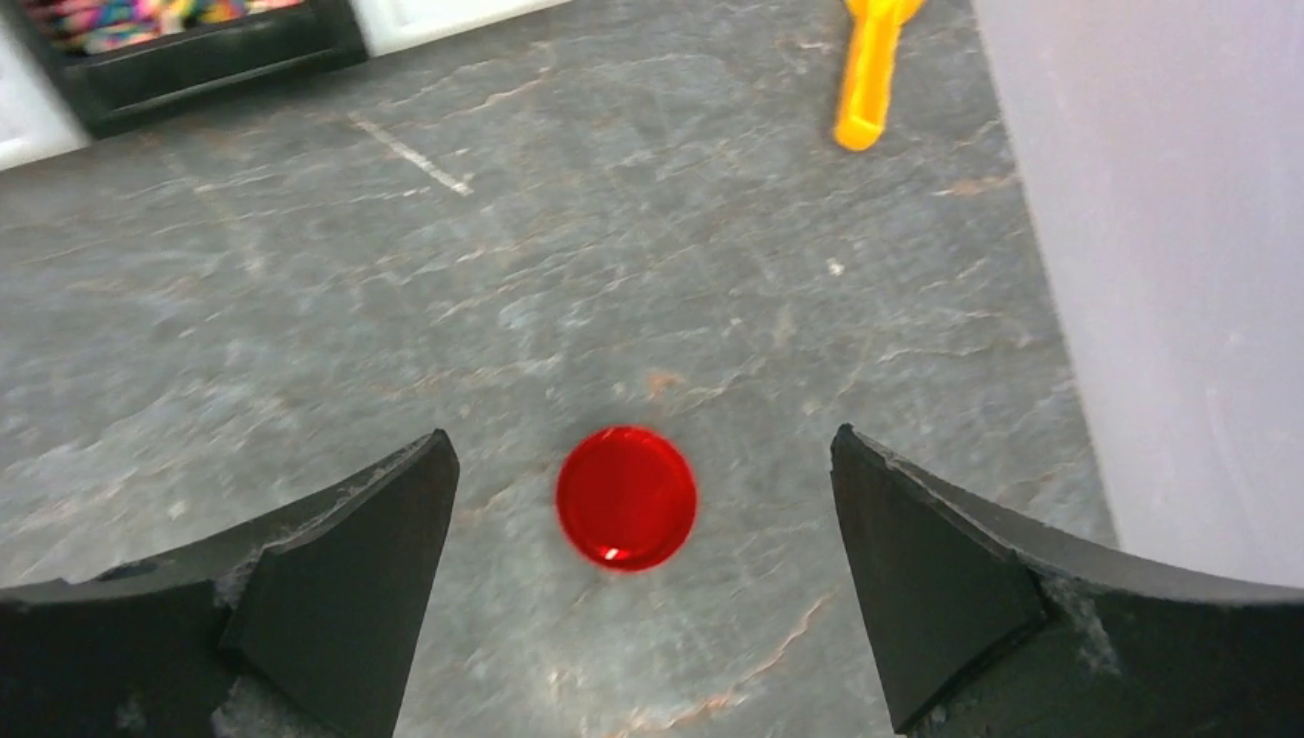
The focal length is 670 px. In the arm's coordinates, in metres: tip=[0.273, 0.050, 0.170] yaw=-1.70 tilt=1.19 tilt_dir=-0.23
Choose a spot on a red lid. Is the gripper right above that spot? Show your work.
Red lid: at (626, 491)
Going straight down, the gripper lands at: (563, 507)
Gap right in the image ≈ 0.028 m
Gap up in the image ≈ 0.008 m
Image right, in the arm's axes = (cos(yaw), sin(yaw)) = (cos(-1.70), sin(-1.70)) = (-0.129, -0.992)
Image up, in the arm's axes = (-sin(yaw), cos(yaw)) = (0.992, -0.129)
Move = gap right × image right + gap up × image up = 0.028 × (-0.129, -0.992) + 0.008 × (0.992, -0.129) = (0.004, -0.029) m
New position = tip + move = (0.273, 0.050) + (0.004, -0.029) = (0.277, 0.021) m
Distance to move = √(0.004² + (-0.029)²) = 0.029 m
Lined up (within 0.02 m)? 0.029 ≥ 0.02, so no
